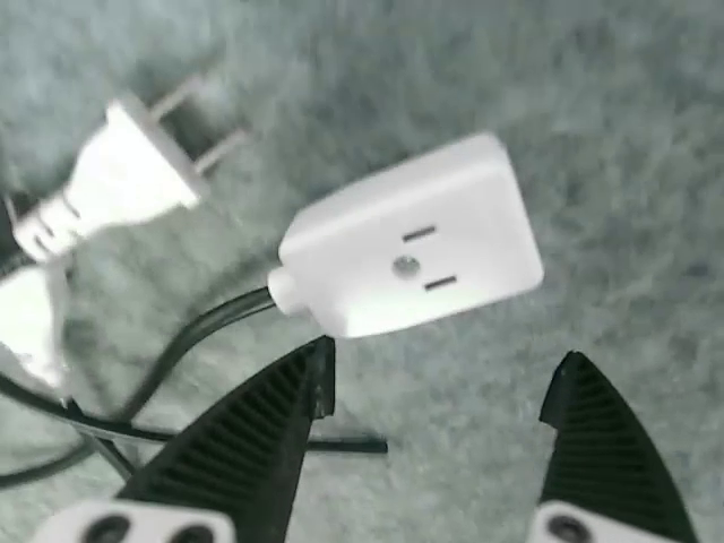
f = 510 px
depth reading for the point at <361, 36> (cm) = 10.3
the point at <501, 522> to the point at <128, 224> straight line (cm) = 14.8
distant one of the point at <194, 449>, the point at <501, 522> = point at <501, 522>
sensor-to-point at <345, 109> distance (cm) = 11.0
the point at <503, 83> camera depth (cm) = 10.7
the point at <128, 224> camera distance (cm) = 12.4
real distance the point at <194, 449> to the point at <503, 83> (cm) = 9.3
